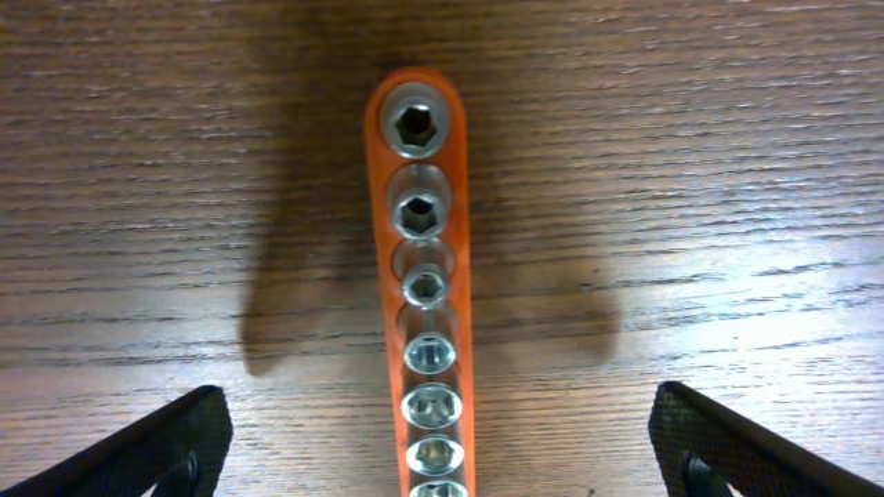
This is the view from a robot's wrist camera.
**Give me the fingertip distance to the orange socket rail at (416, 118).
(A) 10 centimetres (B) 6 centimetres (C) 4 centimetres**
B

